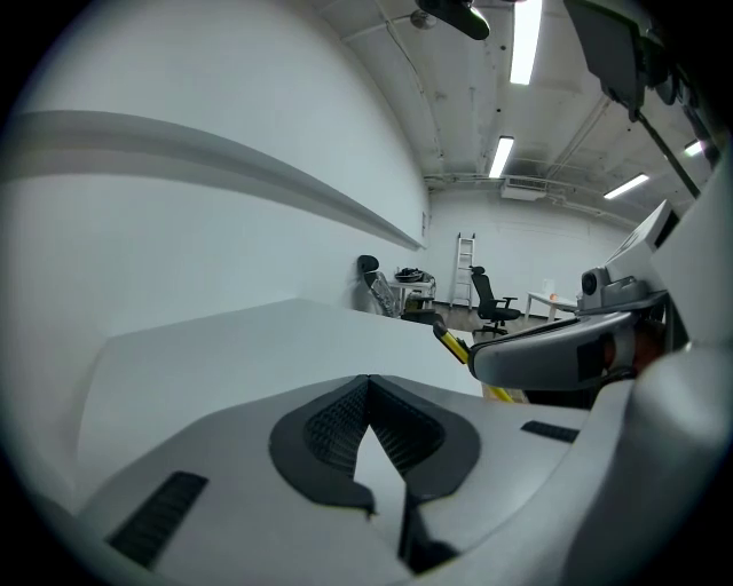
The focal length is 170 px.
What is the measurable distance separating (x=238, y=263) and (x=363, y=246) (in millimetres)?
1264

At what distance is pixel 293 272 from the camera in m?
1.051

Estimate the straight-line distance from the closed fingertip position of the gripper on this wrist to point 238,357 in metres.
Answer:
0.451

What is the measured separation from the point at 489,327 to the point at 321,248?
2.768 m

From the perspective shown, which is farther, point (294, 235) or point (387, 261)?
point (387, 261)

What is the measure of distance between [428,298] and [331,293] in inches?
42.69

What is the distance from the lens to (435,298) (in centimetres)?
438.0

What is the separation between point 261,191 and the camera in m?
0.756

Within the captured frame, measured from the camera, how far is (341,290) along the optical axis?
1.543 meters

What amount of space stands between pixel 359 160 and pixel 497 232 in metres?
4.003

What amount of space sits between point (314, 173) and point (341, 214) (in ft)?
1.757

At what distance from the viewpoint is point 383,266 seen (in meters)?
2.279

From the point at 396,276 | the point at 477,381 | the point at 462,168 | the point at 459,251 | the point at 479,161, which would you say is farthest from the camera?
the point at 459,251

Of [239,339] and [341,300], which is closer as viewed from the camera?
[239,339]

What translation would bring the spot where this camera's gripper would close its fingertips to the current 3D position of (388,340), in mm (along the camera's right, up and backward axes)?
(68, -113, -451)

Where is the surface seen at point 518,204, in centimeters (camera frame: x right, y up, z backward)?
(374.4, 214.6, -315.0)

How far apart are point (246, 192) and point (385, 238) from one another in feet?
5.870

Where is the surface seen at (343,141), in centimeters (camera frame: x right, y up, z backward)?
(-17.0, 109.7, -101.7)

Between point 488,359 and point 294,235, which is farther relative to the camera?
point 294,235

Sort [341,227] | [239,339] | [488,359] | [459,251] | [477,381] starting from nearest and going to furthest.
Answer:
[488,359] → [477,381] → [239,339] → [341,227] → [459,251]

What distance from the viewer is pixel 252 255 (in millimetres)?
785

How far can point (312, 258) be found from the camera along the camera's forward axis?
1176mm

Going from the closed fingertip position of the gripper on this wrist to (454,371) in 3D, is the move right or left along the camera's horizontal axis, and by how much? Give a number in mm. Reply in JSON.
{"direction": "right", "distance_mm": 209}

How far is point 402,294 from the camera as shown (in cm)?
313.4

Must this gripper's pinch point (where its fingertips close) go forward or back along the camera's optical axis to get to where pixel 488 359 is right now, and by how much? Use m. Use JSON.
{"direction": "back", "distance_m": 0.024}

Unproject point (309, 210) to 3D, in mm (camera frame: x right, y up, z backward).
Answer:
(-386, 556, -1083)

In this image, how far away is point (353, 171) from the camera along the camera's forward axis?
1.189 metres
